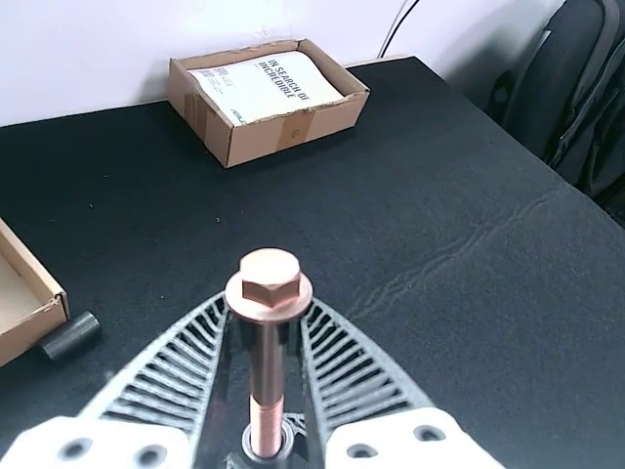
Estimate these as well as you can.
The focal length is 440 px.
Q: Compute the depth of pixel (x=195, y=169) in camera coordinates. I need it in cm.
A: I'd say 50.6 cm.
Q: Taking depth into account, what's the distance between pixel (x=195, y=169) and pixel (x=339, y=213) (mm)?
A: Looks like 172 mm.
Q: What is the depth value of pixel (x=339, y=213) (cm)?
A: About 49.7 cm from the camera.
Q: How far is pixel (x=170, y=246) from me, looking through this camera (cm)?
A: The depth is 41.3 cm.
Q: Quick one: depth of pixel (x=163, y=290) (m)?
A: Close to 0.376 m.
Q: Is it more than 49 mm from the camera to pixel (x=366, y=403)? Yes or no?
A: yes
